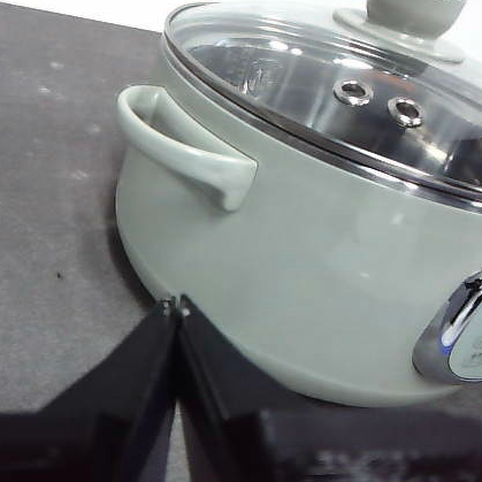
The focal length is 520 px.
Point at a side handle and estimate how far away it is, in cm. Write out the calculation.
Pixel: (184, 150)
Edge pixels: (117, 98), (250, 187)
Apparent size = √((250 - 117)² + (187 - 98)²) = 160 px
Actual size ≈ 7.3 cm
Distance from the camera = focal length · actual size / apparent size = 520 · 7.3 / 160 = 23.7 cm
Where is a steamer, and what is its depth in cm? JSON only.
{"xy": [316, 253], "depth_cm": 22.1}
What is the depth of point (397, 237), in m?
0.211
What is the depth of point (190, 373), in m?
0.097
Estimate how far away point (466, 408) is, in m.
0.302
